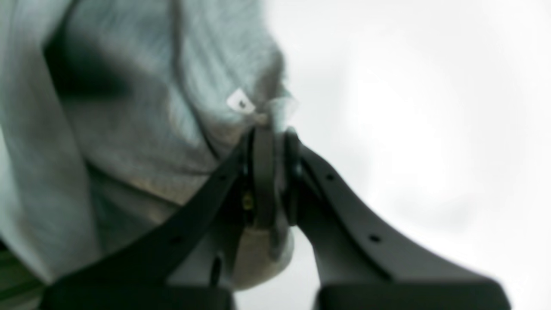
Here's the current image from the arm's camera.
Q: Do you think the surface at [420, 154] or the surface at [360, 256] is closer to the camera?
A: surface at [360, 256]
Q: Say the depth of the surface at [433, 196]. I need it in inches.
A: 5.3
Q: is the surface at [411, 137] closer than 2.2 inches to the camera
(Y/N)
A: N
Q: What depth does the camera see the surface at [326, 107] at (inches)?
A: 5.3
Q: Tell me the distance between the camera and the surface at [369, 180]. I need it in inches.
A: 5.3
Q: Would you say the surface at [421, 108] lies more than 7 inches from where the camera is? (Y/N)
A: N
